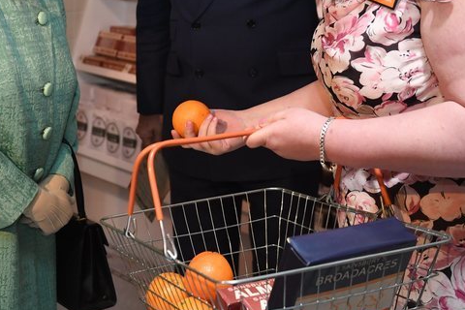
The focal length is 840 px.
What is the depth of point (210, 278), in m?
1.25
